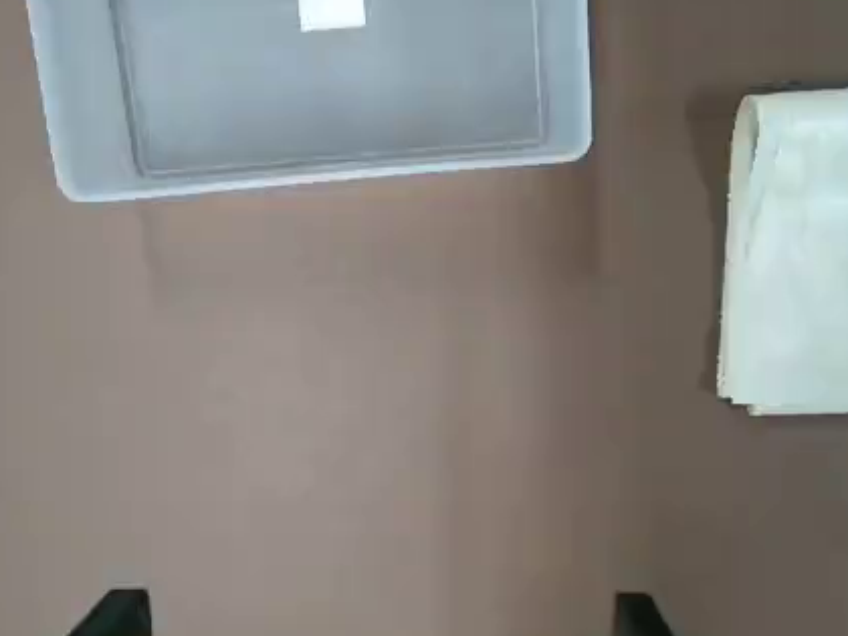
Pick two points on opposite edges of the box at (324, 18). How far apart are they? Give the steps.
Physical span ≈ 33.0 cm
Edges: (30, 29), (587, 10)
Span in the image = √((587 − 30)² + (29 − 10)²) = 557 px
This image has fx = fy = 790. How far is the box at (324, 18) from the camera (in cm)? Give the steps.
Distance from the camera = focal length × physical span / span in the image = 790 × 33.0 / 557 = 46.8 cm
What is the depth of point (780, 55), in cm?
54.9
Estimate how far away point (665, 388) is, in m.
0.596
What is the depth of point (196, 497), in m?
0.617
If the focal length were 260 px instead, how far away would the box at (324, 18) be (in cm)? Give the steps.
Distance from the camera = focal length × physical span / span in the image = 260 × 33.0 / 557 = 15.4 cm
